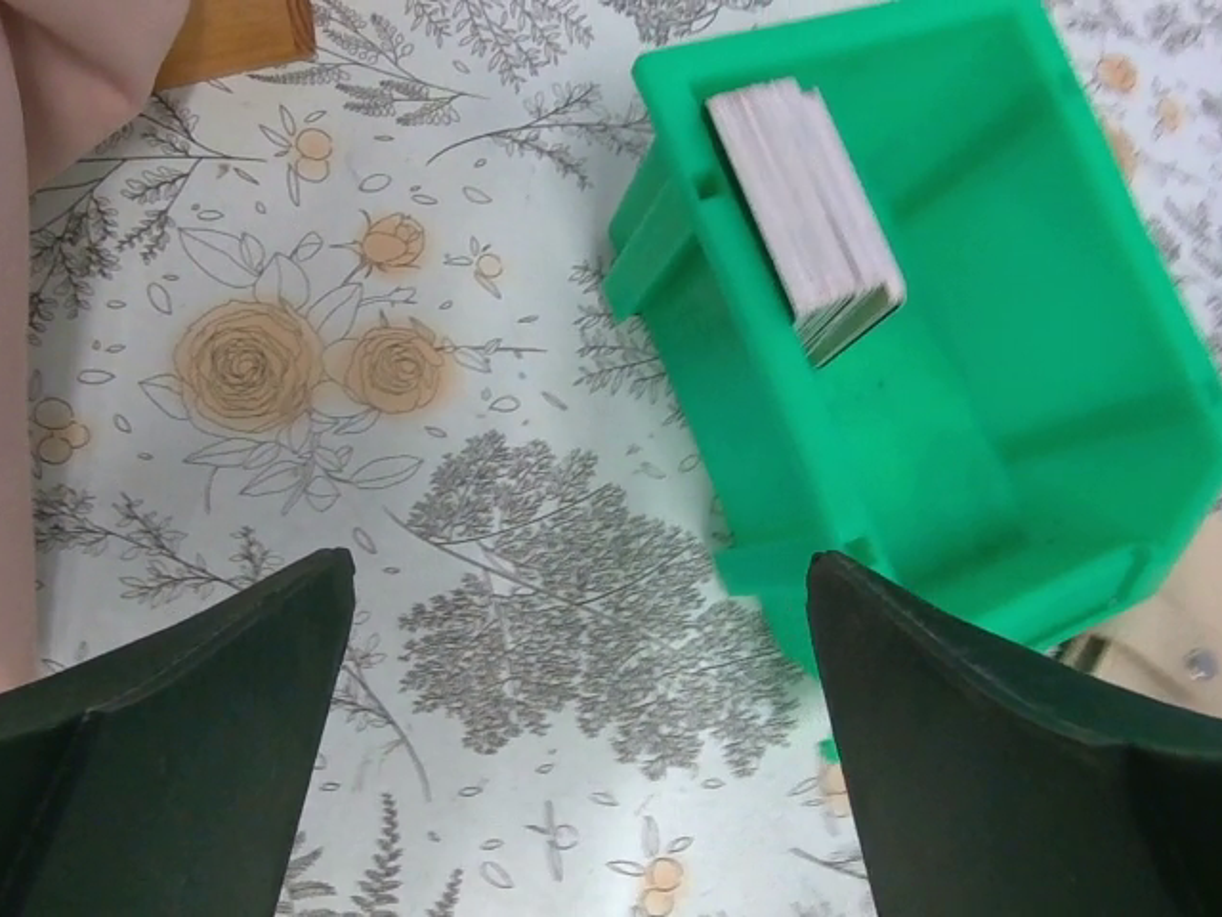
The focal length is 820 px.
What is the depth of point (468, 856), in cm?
22.4
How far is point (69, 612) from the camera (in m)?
0.21
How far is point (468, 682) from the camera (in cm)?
23.2
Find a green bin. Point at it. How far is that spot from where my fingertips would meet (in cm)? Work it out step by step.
Where the fingertips would meet: pixel (582, 570), depth: about 14.9 cm
Green bin: pixel (1003, 478), depth: about 27.5 cm
Forward = object depth - fingertip depth = 27.5 - 14.9 = 12.6 cm
Right of the fingertips: about 14.0 cm
Down from the fingertips: about -1.5 cm
Straight-line distance = sqrt(forward^2 + right^2 + down^2) = sqrt(12.6^2 + 14.0^2 + (-1.5)^2) = 18.9 cm
